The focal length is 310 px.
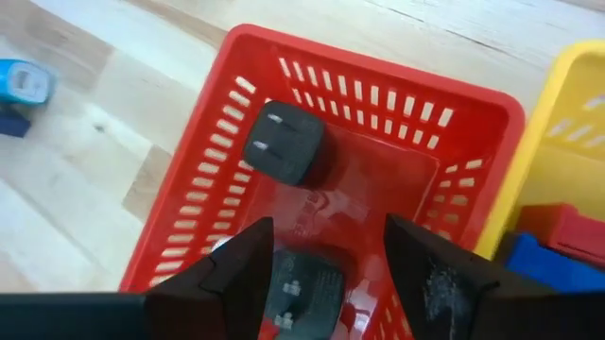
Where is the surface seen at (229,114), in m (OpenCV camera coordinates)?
(-0.035, -0.027, 0.141)

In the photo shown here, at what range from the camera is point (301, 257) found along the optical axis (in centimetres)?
12.3

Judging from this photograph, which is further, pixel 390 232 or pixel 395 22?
pixel 395 22

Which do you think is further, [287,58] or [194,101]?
[194,101]

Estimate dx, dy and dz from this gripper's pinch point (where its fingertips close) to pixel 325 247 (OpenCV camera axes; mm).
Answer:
(1, 19, 48)

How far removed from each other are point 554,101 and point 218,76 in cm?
11.5

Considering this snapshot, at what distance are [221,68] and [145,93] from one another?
113mm

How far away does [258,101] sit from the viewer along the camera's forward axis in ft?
0.489

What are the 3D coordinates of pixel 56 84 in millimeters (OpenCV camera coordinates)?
(-194, -69, 237)

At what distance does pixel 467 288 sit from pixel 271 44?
4.15 inches

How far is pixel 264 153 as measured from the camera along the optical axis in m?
0.133

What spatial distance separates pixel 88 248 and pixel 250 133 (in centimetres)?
15.9

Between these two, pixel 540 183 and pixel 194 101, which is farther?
pixel 194 101

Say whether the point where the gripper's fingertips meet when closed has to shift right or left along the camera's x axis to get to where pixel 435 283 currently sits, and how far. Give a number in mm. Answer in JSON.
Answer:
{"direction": "right", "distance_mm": 21}

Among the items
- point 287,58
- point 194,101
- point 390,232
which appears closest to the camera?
point 390,232

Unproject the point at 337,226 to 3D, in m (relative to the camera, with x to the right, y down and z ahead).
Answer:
(0.017, 0.027, 0.158)

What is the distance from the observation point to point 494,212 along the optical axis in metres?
0.088

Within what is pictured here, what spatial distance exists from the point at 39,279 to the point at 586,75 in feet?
1.051

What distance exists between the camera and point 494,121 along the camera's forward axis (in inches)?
3.85

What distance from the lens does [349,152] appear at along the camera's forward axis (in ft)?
0.529

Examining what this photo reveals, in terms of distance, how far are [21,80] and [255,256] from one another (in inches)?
9.92

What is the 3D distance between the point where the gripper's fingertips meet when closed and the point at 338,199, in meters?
0.051

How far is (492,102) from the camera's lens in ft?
0.306

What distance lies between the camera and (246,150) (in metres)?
0.136

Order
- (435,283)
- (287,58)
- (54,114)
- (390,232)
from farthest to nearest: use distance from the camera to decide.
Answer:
(54,114) → (287,58) → (390,232) → (435,283)

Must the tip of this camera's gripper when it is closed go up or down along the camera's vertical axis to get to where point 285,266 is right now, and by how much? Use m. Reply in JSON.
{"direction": "down", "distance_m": 0.019}

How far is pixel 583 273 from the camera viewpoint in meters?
0.092
